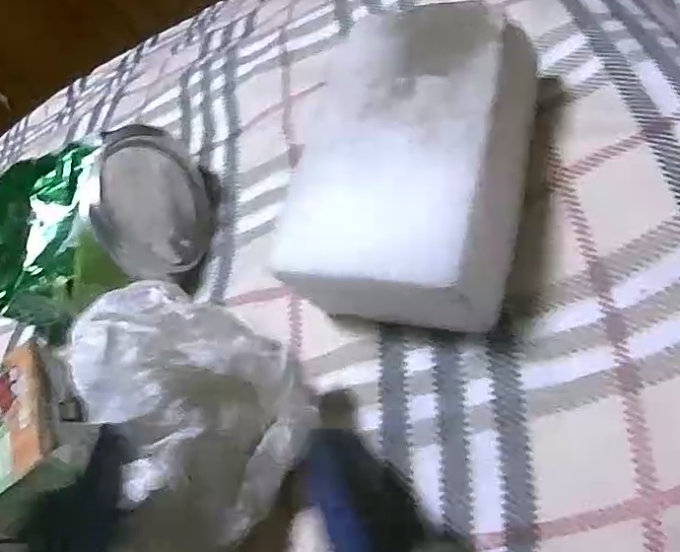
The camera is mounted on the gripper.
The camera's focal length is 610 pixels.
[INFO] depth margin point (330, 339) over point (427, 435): 2.6 cm.
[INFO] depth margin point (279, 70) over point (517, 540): 12.0 cm.
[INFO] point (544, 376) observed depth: 12.2 cm.
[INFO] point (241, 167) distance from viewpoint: 20.8 cm.
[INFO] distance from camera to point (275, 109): 21.3 cm.
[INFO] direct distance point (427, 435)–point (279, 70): 15.5 cm.
